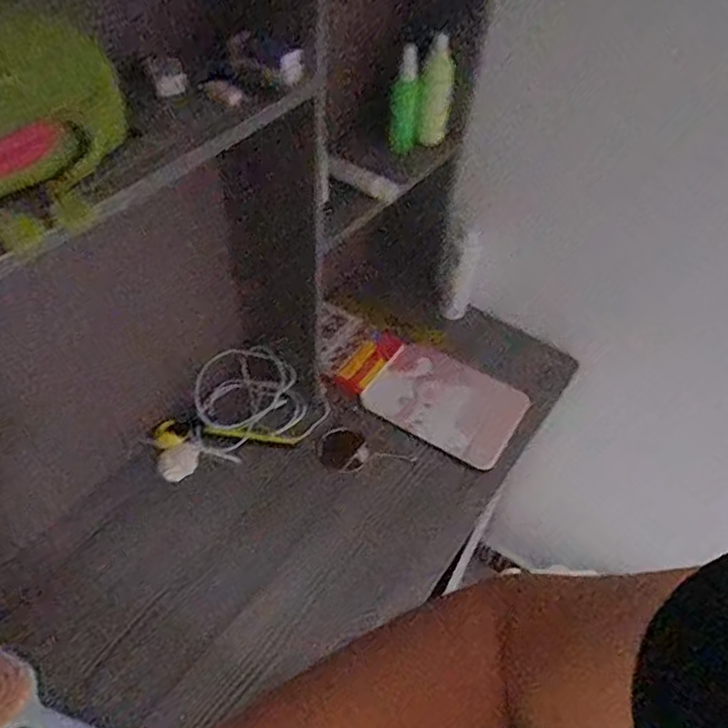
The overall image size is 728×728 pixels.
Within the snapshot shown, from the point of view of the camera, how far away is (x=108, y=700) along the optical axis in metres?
0.608

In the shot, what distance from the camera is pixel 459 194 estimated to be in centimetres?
88.1

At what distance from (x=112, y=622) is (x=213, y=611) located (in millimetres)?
106

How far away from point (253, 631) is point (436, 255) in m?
0.580

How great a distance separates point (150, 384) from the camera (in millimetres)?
752

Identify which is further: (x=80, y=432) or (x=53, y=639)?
(x=80, y=432)

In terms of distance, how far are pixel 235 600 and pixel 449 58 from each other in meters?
0.681

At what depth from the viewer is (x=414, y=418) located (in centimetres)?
84.0

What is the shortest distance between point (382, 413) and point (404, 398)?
0.039m

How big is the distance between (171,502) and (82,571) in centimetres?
11.9

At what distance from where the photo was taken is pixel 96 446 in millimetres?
719

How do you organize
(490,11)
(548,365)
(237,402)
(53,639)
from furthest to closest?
1. (548,365)
2. (237,402)
3. (490,11)
4. (53,639)

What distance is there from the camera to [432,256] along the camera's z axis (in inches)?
37.32

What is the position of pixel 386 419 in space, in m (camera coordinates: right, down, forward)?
(0.031, 0.075, 0.836)

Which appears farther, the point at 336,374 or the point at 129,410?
the point at 336,374

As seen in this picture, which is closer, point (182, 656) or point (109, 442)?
point (182, 656)

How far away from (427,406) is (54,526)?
47.9cm

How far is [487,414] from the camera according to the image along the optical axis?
851 mm

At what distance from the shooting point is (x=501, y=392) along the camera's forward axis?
876 mm

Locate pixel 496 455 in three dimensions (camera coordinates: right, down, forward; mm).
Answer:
(174, 120, 814)

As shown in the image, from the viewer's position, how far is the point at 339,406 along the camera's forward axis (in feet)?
2.745

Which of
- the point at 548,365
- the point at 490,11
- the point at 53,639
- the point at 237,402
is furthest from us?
the point at 548,365

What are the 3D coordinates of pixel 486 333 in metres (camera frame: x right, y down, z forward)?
(0.189, -0.047, 0.957)
